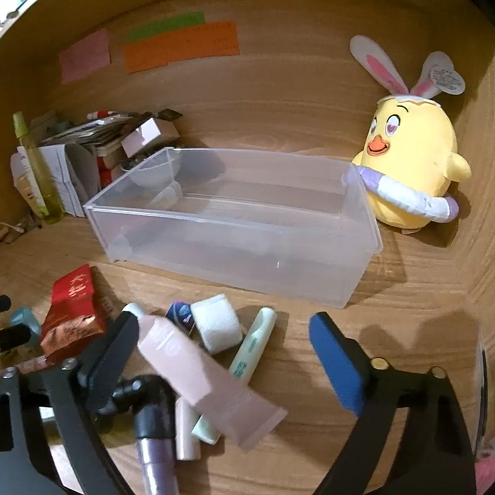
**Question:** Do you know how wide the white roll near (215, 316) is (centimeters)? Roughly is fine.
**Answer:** 3 centimeters.

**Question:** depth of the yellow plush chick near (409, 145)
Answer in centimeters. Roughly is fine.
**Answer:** 17 centimeters.

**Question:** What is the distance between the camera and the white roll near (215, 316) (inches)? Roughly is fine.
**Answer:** 6 inches.

